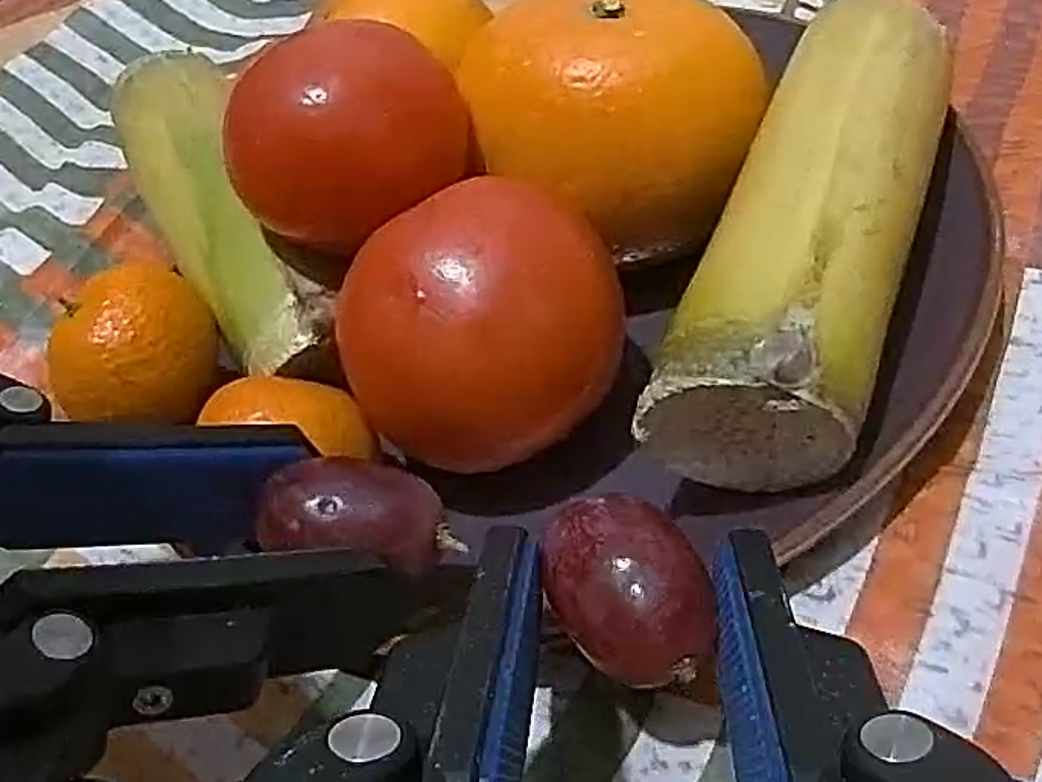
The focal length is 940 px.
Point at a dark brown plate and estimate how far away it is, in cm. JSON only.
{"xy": [943, 318], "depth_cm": 15.9}
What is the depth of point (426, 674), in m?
0.092
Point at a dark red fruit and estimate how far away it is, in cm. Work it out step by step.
Pixel: (622, 572)
Opposite edges: (566, 629), (689, 544)
Span in pixels = √((689 - 566)² + (629 - 544)²) = 150 px
True span ≈ 1.9 cm
Depth = focal length · true span / span in pixels = 940 · 1.9 / 150 = 11.9 cm
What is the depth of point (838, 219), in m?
0.144
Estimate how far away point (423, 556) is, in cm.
12.7
